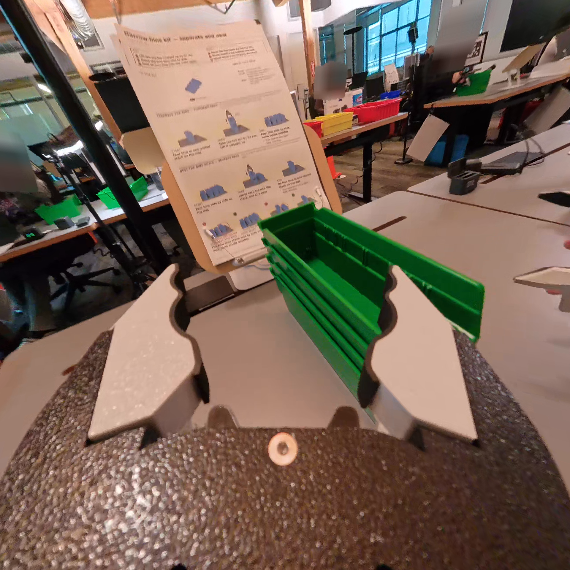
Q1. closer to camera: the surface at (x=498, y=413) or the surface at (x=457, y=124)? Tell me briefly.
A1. Looks like the surface at (x=498, y=413).

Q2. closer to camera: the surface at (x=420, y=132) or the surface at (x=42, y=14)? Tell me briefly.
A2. Looks like the surface at (x=420, y=132).

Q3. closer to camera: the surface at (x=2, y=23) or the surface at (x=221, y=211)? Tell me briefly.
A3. Looks like the surface at (x=221, y=211).

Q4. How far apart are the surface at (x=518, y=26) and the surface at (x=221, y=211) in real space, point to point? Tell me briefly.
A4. About 800 cm.

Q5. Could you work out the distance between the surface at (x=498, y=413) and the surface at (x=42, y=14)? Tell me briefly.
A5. I get 688 cm.

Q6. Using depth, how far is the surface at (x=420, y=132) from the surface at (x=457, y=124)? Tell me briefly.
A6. Looks like 38 cm.

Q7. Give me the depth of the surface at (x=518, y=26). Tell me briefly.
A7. That's 468 cm.

